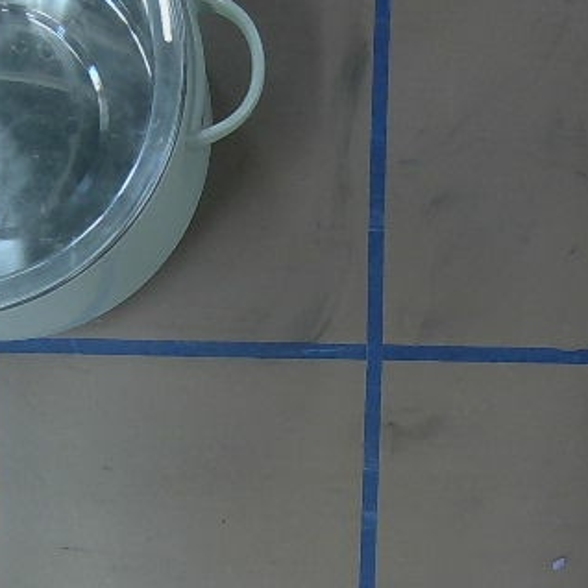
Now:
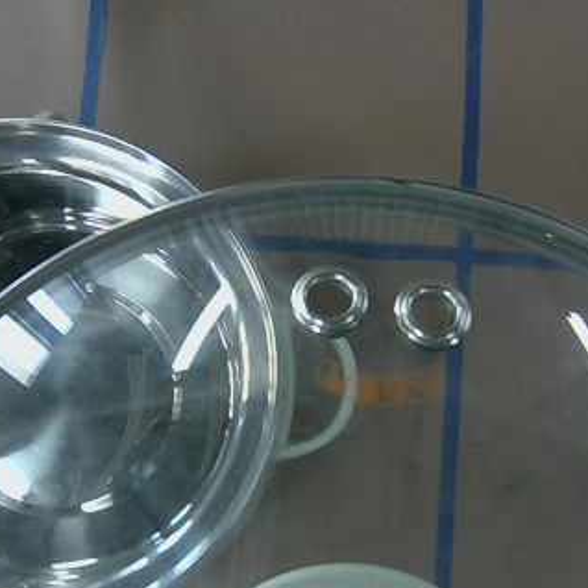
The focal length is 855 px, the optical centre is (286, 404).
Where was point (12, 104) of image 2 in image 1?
out of view
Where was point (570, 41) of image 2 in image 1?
out of view
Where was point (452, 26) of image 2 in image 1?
out of view
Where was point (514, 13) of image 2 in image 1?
out of view
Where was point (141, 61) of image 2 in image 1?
out of view
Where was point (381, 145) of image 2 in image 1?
out of view
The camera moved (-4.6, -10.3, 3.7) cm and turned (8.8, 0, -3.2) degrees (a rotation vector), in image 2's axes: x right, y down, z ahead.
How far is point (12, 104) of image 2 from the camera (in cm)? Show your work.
Same point in image 1: out of view, so can't triangulate
Depth ≈ 53.1 cm
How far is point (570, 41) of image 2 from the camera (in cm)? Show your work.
Same point in image 1: out of view, so can't triangulate
Depth ≈ 54.2 cm
